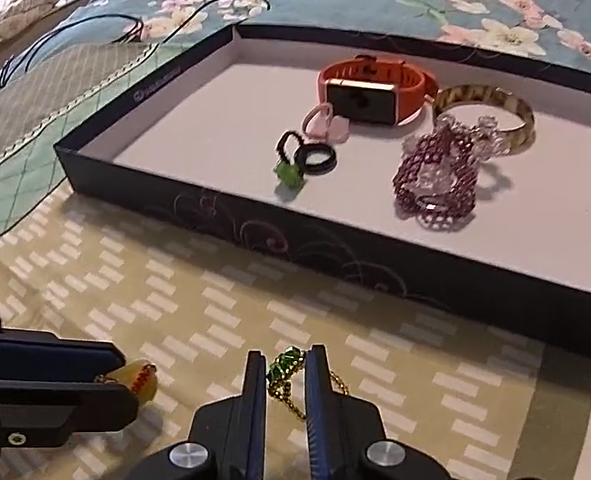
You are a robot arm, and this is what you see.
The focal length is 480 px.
deeper of the surface at (x=85, y=159) and the surface at (x=375, y=332)	surface at (x=85, y=159)
the surface at (x=41, y=4) depth estimate (m)	1.875
the surface at (x=499, y=287) depth (m)	0.150
camera range to the surface at (x=183, y=358) (m)	0.172
the surface at (x=9, y=133) distance from viewpoint (m)	0.342
camera depth of the surface at (x=453, y=433) (m)	0.138
